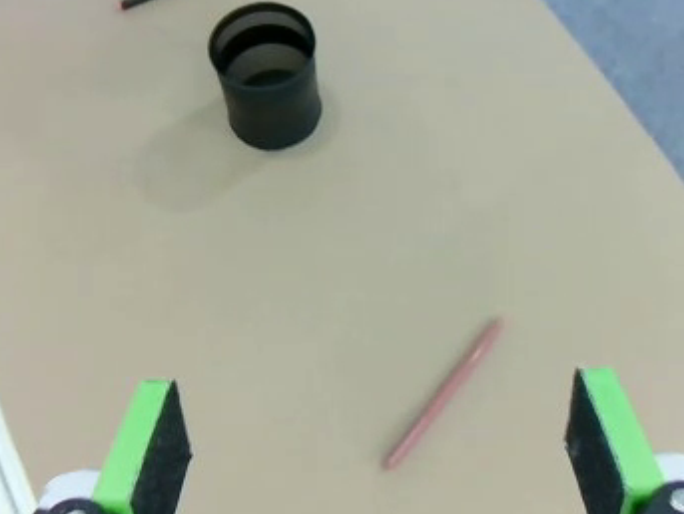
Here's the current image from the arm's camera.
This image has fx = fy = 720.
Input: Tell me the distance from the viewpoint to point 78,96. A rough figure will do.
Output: 0.63 meters
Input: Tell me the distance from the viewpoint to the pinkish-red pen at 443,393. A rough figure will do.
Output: 0.53 meters
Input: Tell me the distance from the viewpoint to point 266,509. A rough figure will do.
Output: 0.51 meters
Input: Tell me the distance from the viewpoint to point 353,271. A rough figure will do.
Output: 0.57 meters
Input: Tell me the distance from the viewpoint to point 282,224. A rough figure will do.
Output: 0.59 meters
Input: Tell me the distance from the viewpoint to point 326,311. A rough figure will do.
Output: 0.56 meters
